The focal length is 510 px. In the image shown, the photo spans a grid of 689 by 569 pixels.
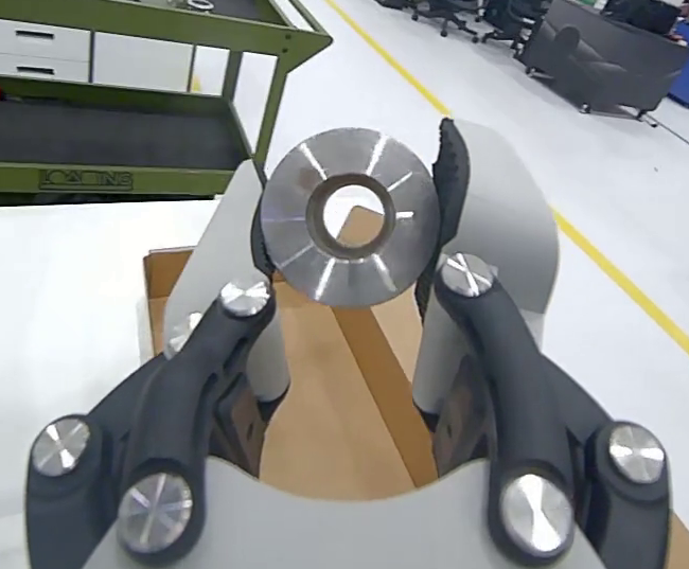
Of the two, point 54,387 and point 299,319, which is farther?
point 299,319

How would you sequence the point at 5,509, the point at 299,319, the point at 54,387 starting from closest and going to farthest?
1. the point at 5,509
2. the point at 54,387
3. the point at 299,319

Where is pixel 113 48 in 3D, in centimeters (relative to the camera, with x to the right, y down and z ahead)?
(-87.8, -86.5, 178.4)

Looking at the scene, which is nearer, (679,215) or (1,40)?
(1,40)

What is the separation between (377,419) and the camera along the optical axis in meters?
0.545

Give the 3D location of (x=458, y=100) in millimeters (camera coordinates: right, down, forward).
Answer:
(689, -1129, 3000)

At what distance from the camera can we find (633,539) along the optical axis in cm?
6.8

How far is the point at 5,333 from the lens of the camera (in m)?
0.516

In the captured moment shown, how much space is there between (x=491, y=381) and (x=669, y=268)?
256.6 centimetres

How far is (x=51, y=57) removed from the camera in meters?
1.712

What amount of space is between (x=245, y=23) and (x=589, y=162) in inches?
104.37

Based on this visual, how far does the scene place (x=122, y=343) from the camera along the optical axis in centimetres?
54.0

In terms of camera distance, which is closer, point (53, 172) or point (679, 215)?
point (53, 172)

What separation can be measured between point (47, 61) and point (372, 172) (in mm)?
2079

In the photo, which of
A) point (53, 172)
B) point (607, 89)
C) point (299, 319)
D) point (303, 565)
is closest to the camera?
point (303, 565)

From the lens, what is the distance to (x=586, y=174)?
2.720 m

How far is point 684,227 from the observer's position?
2.588 meters

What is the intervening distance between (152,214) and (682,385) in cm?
173.4

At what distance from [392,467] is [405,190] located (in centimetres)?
44.7

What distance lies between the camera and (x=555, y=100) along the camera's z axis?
12.020ft

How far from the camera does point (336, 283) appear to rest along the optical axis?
0.372ft

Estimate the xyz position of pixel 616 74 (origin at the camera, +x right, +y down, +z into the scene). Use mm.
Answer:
(2047, -1543, 3493)

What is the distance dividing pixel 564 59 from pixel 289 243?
14.288 ft
